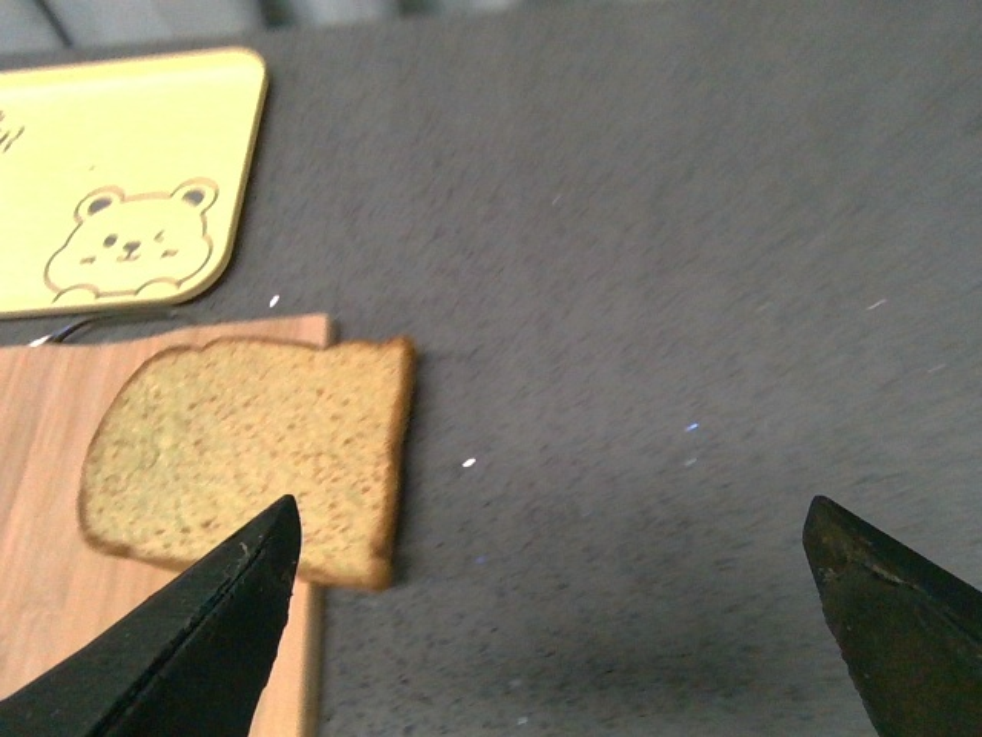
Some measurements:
Input: Estimate the vertical offset, in the tool frame, from the end-effector axis to the bamboo cutting board at (63, 590). A rough figure will do.
Output: down: 14 centimetres
Input: From the fingertips, how far forward (along the gripper axis) is the bamboo cutting board at (63, 590)? A rough figure will do.
Output: roughly 11 centimetres
Input: What's the approach-axis offset to the yellow tray at (128, 154) from the fingertips? A rough figure will do.
Output: roughly 36 centimetres
Input: You're trying to reach the bamboo cutting board at (63, 590). Move left or right?
Output: left
Input: How much do the fingers need to go left or right to get in line with the yellow tray at (128, 154)? A rough figure will do.
Output: left: 26 centimetres
